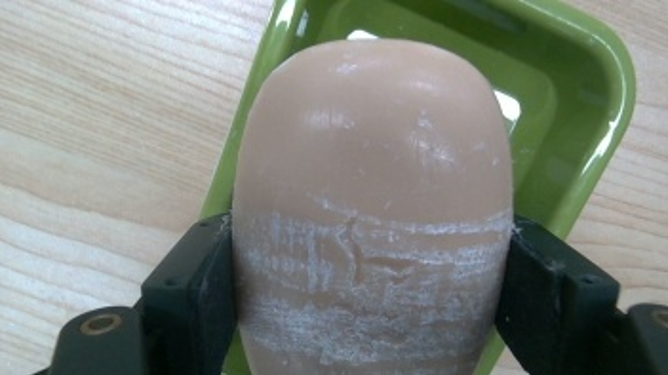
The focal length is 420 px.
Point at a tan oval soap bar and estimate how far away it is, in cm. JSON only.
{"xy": [373, 202], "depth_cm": 7.1}
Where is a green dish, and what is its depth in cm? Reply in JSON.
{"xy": [547, 52], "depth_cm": 11.3}
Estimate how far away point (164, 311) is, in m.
0.067
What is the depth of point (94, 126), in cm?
13.9
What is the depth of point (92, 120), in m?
0.139
